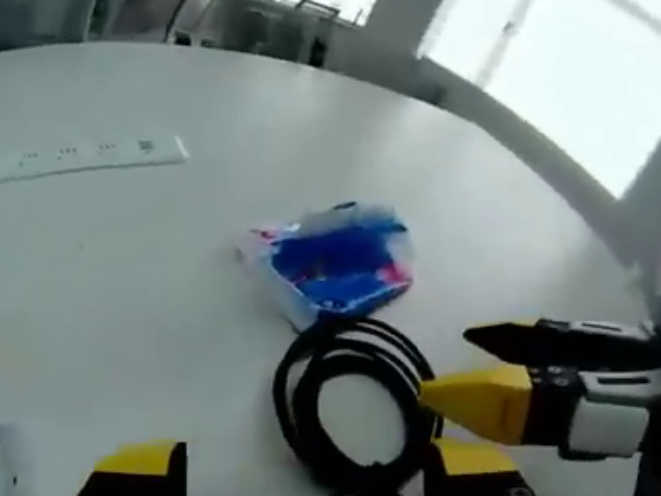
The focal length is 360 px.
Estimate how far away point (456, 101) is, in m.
2.178
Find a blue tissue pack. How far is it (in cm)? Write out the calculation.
Position in the image: (337, 263)
Opposite edges: (315, 212), (345, 315)
Apparent span = √((345 - 315)² + (315 - 212)²) = 107 px
True span ≈ 7.4 cm
Depth = focal length · true span / apparent span = 360 · 7.4 / 107 = 24.9 cm
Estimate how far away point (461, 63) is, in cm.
210.5
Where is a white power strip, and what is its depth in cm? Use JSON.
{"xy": [68, 160], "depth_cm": 27.2}
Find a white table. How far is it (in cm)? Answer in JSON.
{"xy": [101, 273], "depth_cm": 20.9}
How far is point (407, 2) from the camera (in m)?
2.237
